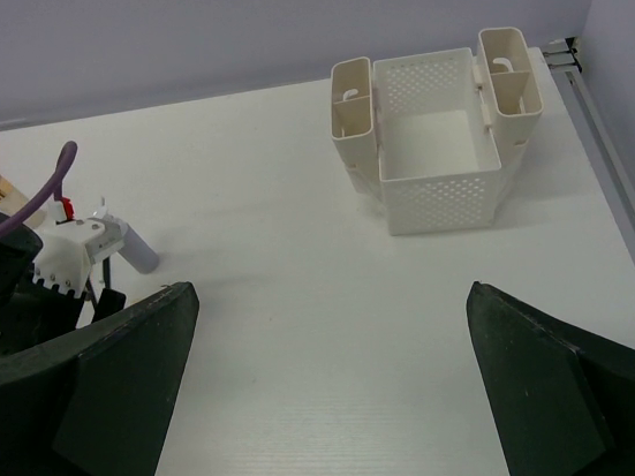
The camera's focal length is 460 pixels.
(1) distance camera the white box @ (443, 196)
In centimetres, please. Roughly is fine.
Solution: Maybe 46 cm.
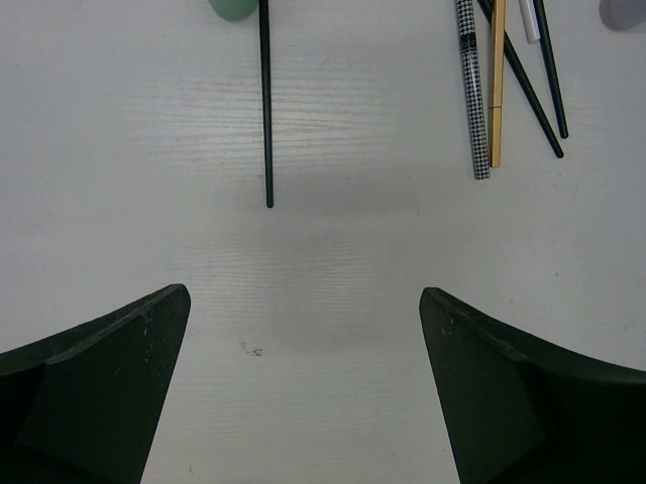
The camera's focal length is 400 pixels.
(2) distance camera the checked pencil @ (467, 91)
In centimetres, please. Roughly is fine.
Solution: Maybe 26 cm.
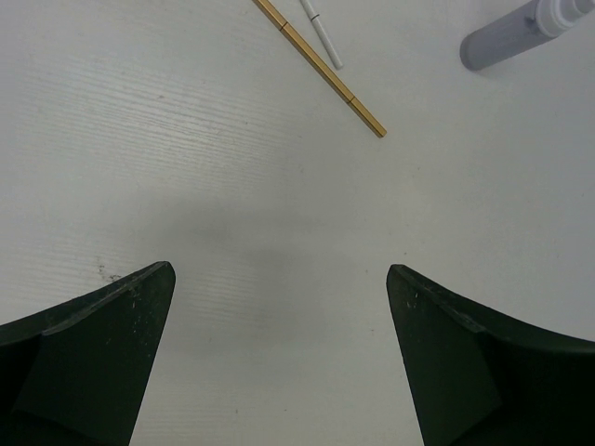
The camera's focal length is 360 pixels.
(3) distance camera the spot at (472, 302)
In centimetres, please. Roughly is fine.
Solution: Maybe 10 cm.
